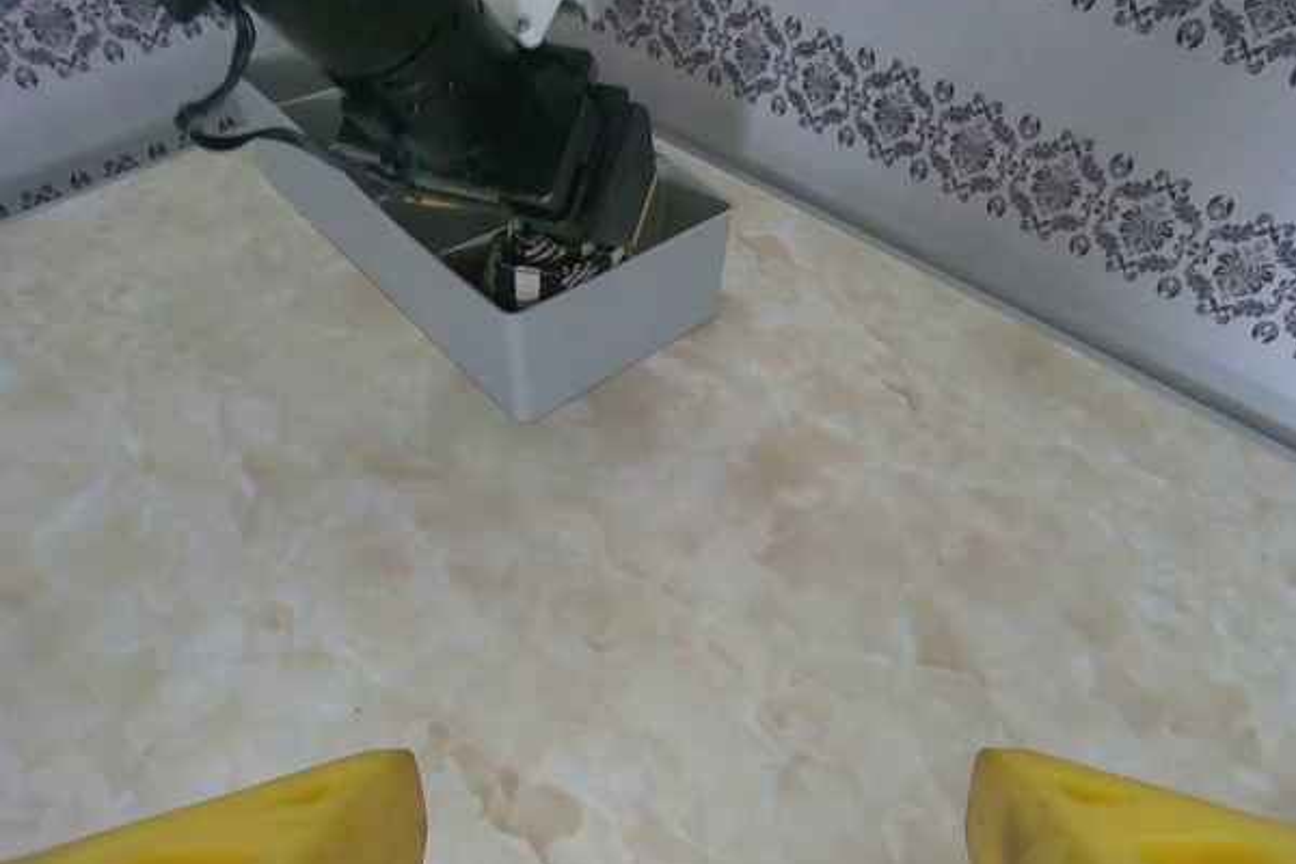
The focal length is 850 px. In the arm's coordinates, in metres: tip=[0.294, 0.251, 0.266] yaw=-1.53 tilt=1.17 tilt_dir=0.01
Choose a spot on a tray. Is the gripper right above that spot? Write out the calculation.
Tray: pixel (595, 346)
Where the gripper would land: below the picture
Error right in the picture ≈ -0.035 m
Error up in the picture ≈ 0.319 m
Picture right, in the arm's axes = (cos(yaw), sin(yaw)) = (cos(-1.53), sin(-1.53)) = (0.041, -0.999)
Picture up, in the arm's axes = (-sin(yaw), cos(yaw)) = (0.999, 0.041)
Move = error right × picture right + error up × picture up = -0.035 × (0.041, -0.999) + 0.319 × (0.999, 0.041) = (0.317, 0.048) m
Goal = tip + move = (0.294, 0.251) + (0.317, 0.048) = (0.611, 0.299) m
Length of the move = √(0.317² + 0.048²) = 0.321 m
Lined up (within 0.02 m)? 0.321 ≥ 0.02, so no
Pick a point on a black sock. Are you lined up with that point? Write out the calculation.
Black sock: pixel (541, 266)
Where the gripper would land: below the picture
Error right in the picture ≈ -0.059 m
Error up in the picture ≈ 0.310 m
Picture right, in the arm's axes = (cos(yaw), sin(yaw)) = (cos(-1.53), sin(-1.53)) = (0.041, -0.999)
Picture up, in the arm's axes = (-sin(yaw), cos(yaw)) = (0.999, 0.041)
Move = error right × picture right + error up × picture up = -0.059 × (0.041, -0.999) + 0.310 × (0.999, 0.041) = (0.307, 0.072) m
Goal = tip + move = (0.294, 0.251) + (0.307, 0.072) = (0.601, 0.323) m
Length of the move = √(0.307² + 0.072²) = 0.315 m
Lined up (within 0.02 m)? 0.315 ≥ 0.02, so no
